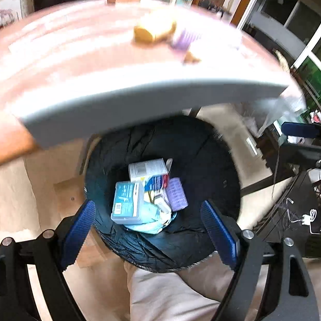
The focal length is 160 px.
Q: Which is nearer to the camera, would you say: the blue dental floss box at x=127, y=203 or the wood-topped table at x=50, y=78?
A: wood-topped table
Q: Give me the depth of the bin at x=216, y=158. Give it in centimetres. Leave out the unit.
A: 27.6
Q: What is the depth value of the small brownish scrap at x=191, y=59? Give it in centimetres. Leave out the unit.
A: 11.3
